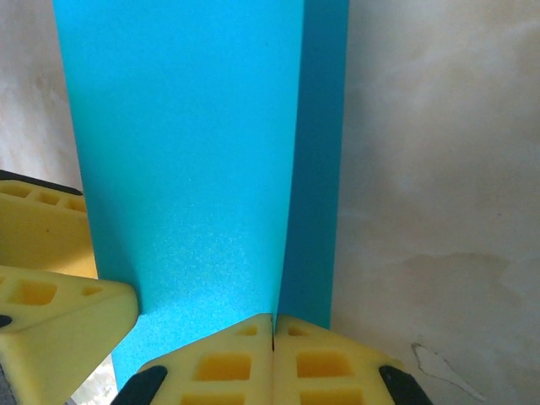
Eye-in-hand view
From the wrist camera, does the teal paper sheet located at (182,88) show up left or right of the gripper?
The answer is left.
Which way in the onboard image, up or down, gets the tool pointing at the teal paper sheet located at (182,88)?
That's a move up.
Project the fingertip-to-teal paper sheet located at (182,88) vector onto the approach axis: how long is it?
2.3 cm in the pointing direction.
